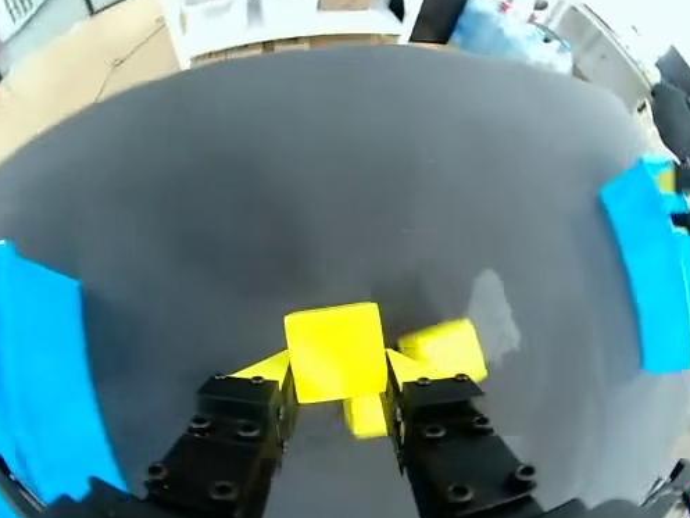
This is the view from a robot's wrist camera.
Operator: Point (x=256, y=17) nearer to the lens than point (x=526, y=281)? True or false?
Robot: false
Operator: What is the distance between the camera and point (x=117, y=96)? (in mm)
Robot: about 169 mm
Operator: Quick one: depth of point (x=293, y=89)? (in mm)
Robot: about 192 mm
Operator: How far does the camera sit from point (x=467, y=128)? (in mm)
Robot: about 208 mm
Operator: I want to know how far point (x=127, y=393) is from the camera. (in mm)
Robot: about 121 mm
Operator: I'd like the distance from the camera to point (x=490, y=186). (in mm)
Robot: about 195 mm
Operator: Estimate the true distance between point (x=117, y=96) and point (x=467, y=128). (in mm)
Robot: about 308 mm
